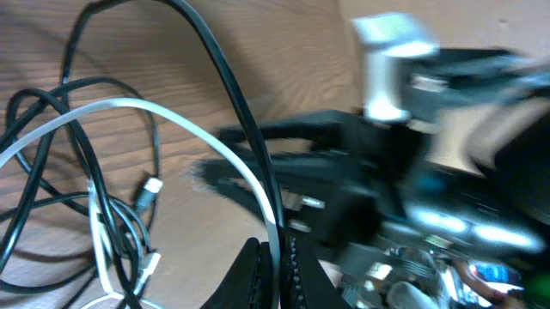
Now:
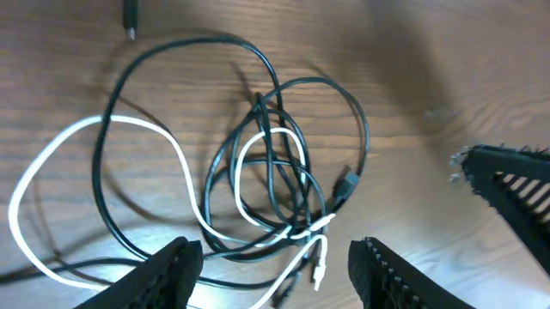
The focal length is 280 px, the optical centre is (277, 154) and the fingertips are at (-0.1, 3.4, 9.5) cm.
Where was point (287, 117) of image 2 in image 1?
[81, 138]
